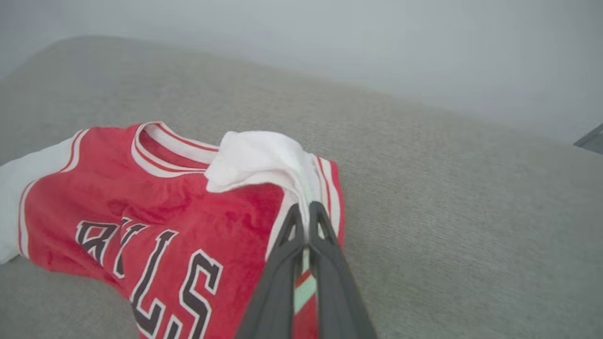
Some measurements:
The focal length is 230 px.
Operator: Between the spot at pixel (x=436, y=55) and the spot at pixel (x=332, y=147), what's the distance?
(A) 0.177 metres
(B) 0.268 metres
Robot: B
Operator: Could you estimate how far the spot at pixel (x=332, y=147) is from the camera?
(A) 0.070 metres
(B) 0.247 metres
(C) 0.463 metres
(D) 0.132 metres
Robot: B
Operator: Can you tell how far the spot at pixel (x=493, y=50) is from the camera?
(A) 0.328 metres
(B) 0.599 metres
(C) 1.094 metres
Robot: A
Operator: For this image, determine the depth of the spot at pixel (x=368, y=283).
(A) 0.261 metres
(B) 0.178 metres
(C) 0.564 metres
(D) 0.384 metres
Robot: B
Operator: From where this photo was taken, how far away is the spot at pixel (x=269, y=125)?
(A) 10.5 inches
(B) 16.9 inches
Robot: A
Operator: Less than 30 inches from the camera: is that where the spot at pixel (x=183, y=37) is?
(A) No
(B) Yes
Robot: B
